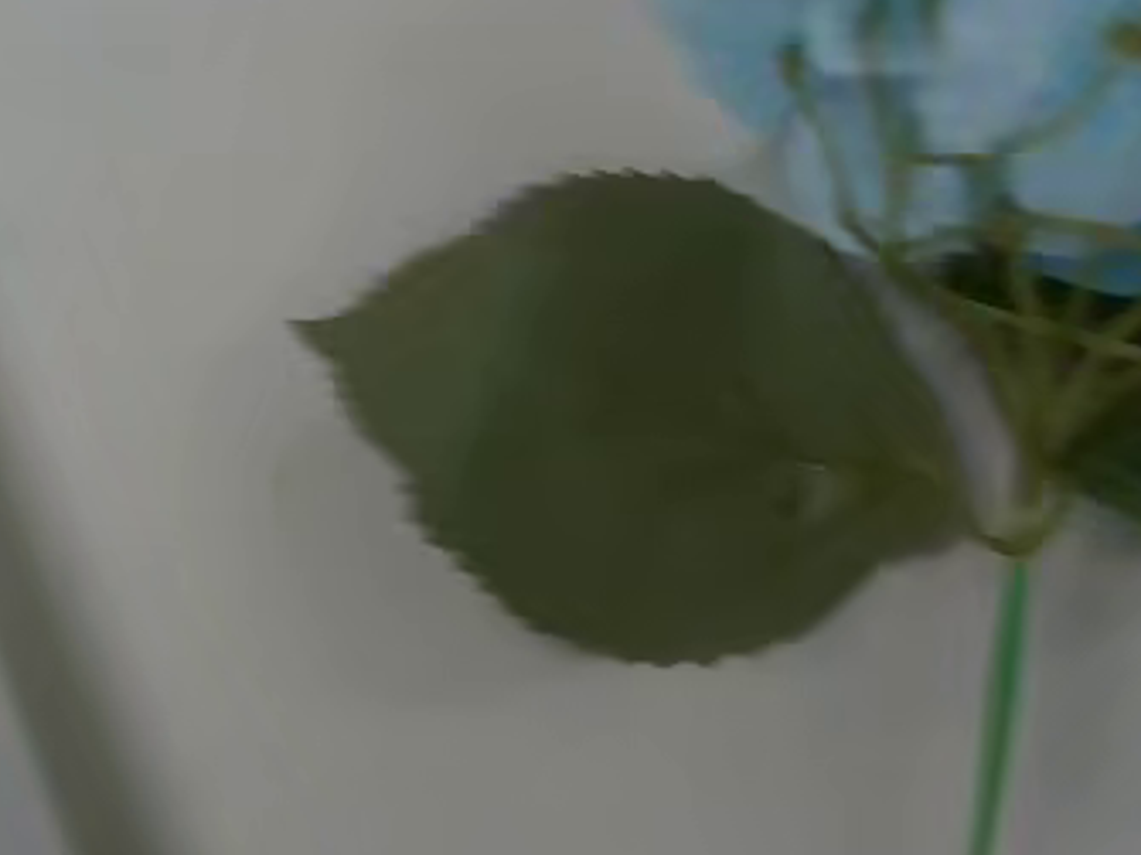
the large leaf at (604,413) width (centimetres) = 9
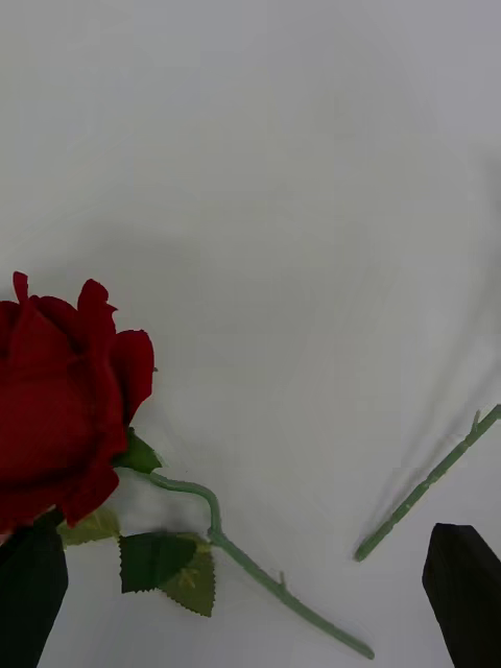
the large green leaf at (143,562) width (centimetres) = 3
